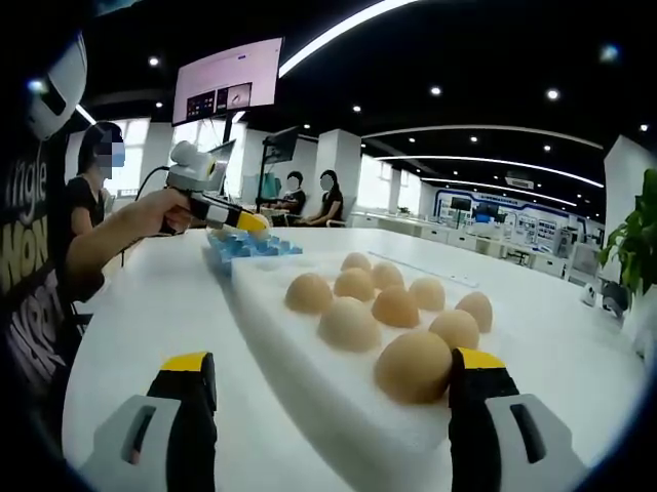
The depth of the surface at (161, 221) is 26.7 cm.
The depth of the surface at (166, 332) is 14.4 cm.
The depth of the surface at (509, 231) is 232.5 cm.
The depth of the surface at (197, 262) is 33.7 cm.
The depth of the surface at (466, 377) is 6.5 cm.
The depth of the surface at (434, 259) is 58.1 cm.
